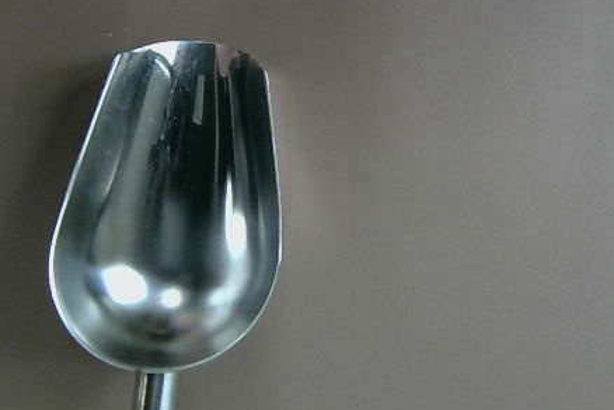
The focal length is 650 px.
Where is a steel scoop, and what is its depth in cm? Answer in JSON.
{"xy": [164, 226], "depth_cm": 29.5}
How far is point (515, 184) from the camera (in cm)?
33.3
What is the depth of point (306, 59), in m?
0.323
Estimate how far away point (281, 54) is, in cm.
32.2
